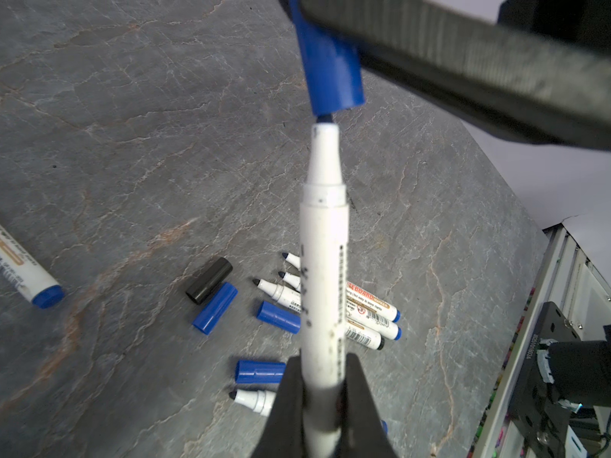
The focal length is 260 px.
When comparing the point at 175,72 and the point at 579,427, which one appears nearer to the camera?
the point at 175,72

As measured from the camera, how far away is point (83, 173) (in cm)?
19.5

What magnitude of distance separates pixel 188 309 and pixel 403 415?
0.644 ft

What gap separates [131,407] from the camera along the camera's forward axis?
0.524ft

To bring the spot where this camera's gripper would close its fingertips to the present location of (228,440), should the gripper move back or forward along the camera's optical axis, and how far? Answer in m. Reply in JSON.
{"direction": "forward", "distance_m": 0.076}

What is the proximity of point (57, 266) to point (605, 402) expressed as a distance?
0.497 meters

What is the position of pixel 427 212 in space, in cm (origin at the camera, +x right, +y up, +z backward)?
(16.3, 2.0, -33.5)

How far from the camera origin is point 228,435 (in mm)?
172

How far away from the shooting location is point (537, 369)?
297 mm

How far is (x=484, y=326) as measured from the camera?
0.981 feet

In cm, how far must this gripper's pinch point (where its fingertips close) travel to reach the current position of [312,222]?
6.2

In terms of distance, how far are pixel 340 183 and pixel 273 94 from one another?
0.914ft

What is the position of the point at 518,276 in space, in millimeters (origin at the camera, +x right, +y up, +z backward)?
(314, -65, -365)

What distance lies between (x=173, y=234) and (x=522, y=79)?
0.702ft

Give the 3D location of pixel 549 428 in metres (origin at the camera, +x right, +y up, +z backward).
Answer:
(0.262, -0.200, -0.266)

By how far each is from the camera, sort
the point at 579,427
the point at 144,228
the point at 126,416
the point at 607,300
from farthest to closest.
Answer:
the point at 607,300 > the point at 579,427 > the point at 144,228 > the point at 126,416

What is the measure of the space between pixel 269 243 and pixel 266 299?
4.6 centimetres

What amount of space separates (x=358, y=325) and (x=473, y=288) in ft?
0.629

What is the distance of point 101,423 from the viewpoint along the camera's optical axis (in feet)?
0.501

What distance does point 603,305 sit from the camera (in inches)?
17.14

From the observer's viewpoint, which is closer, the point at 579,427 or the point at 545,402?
the point at 545,402

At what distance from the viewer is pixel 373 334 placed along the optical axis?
0.730 feet

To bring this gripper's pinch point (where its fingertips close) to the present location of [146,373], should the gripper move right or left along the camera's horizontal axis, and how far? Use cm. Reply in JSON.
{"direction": "left", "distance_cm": 10.3}

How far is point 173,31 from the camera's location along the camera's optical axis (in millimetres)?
277

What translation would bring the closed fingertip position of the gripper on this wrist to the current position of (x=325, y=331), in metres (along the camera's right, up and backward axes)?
(0.001, 0.026, 0.030)

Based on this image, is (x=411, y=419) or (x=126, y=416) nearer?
(x=126, y=416)

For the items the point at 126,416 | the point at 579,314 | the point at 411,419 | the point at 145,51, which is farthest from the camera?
the point at 579,314
